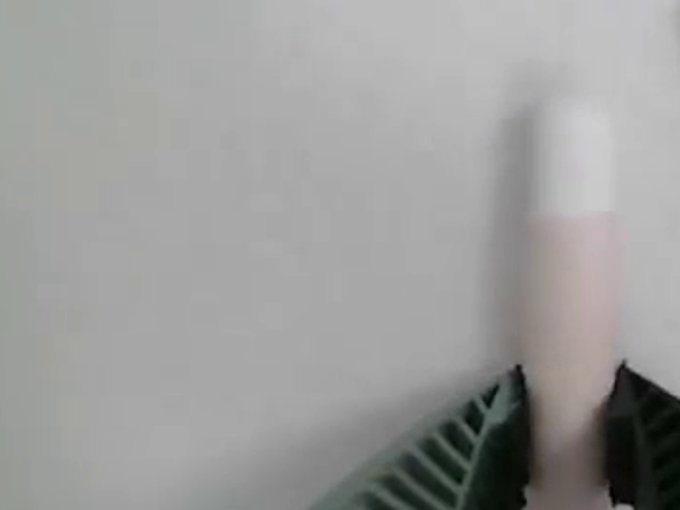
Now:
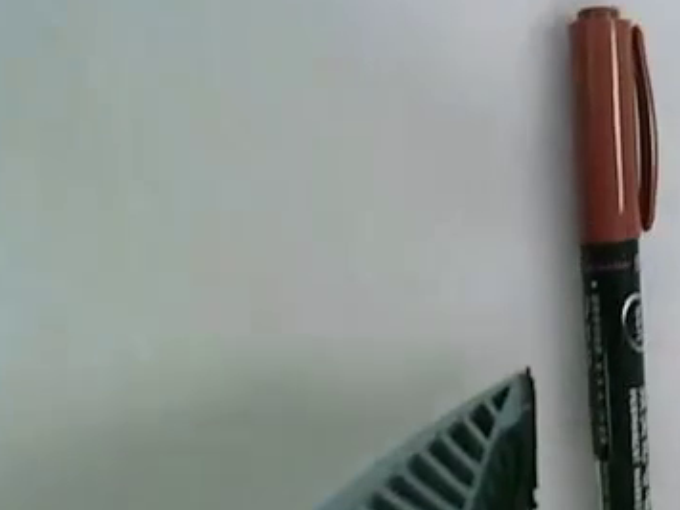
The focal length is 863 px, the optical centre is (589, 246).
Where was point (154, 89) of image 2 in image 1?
[232, 206]
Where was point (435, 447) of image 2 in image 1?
on the gripper
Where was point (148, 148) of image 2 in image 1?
[245, 276]
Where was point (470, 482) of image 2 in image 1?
on the gripper
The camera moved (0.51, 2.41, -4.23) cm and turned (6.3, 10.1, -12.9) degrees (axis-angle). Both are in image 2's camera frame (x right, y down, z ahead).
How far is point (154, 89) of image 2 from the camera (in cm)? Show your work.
Match in image 1: (232, 206)
Lens distortion: small
With the camera's turn undone = (232, 206) rotated by (-6.3, -10.1, 12.9) degrees = (50, 197)
Disparity in y = 197 − 89 = 108 px
Pixels from centre = 197 − 246 = -49 px
Depth = (focal length × move down − pixels from centre × move ahead) ÷ disparity = (863 × 2.41 − (-49) × (-4.23)) ÷ 108 = (2079.83 − 207.27) ÷ 108 = 1872.56 ÷ 108 = 17.3 cm
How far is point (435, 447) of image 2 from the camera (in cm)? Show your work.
Match in image 1: it moves with the camera, so can't triangulate
Estimated depth ≈ 11.3 cm
